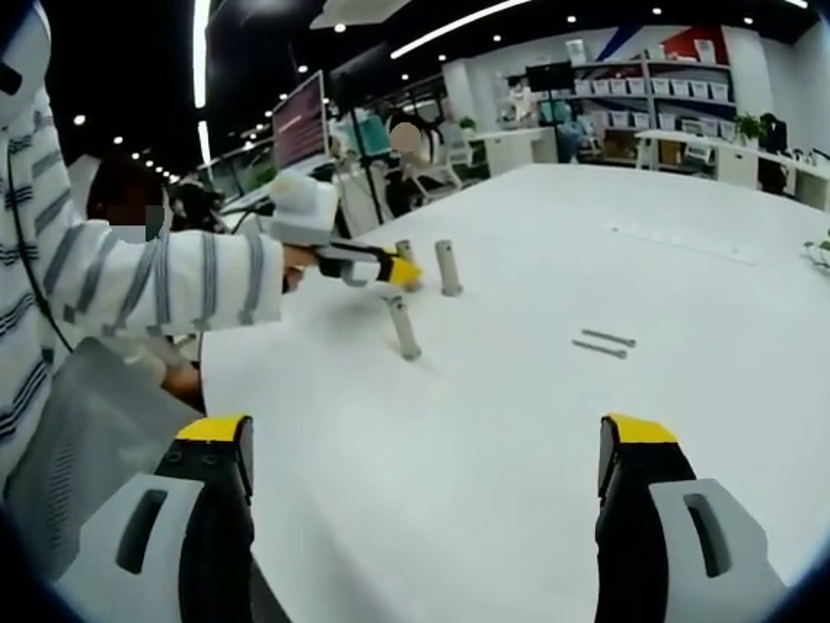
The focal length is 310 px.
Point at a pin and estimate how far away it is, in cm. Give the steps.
Location: (452, 288)
Edge pixels: (444, 241), (453, 296)
Apparent size = sqrt((453 - 444)^2 + (296 - 241)^2) = 56 px
Real size: about 6.7 cm
Depth = focal length * real size / apparent size = 310 * 6.7 / 56 = 37.1 cm
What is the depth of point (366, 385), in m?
0.266
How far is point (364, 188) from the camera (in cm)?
211.0
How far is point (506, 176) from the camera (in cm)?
92.7
